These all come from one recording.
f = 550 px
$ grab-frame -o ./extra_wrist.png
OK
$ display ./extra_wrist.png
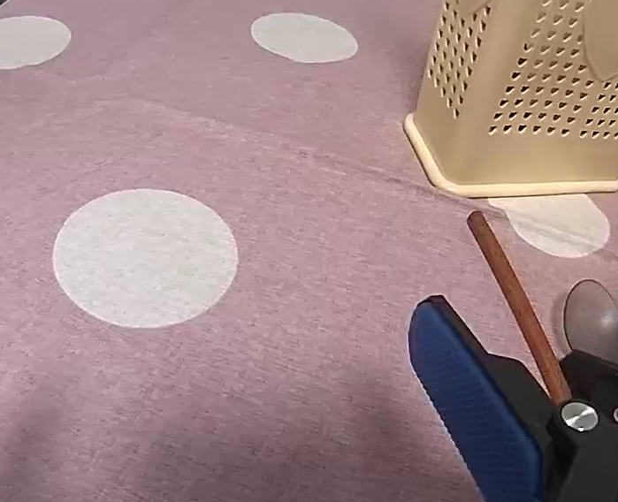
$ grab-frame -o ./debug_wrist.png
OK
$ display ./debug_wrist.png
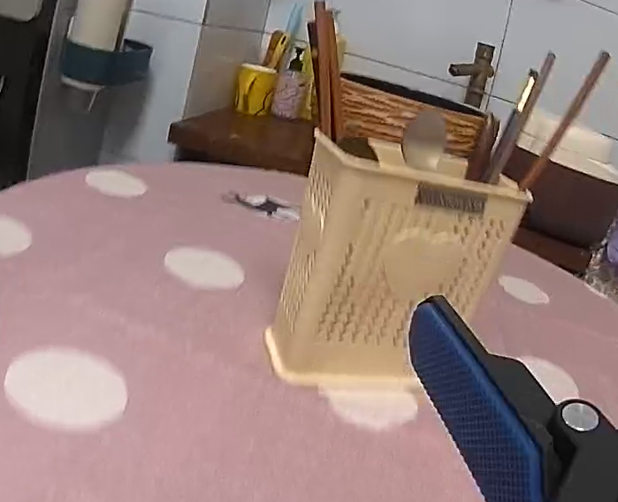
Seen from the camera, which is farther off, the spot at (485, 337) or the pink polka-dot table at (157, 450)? The spot at (485, 337).
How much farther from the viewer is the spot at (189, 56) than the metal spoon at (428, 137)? Approximately 0.620 metres.
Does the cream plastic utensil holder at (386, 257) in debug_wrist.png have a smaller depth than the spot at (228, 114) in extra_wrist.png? No.
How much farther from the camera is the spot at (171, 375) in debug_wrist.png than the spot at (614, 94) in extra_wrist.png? 0.102 metres.
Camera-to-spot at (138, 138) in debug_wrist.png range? Approximately 1.021 metres.
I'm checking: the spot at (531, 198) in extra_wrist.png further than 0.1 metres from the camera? Yes.
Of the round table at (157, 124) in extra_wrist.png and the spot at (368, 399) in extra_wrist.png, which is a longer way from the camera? The round table at (157, 124) in extra_wrist.png.
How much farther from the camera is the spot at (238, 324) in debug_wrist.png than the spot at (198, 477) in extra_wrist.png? 0.254 metres.
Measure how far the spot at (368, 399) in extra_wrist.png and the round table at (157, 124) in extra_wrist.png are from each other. Approximately 0.163 metres.
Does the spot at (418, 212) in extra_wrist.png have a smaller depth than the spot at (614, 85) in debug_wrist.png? Yes.
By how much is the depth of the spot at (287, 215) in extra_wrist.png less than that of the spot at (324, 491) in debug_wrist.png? 0.048 metres.
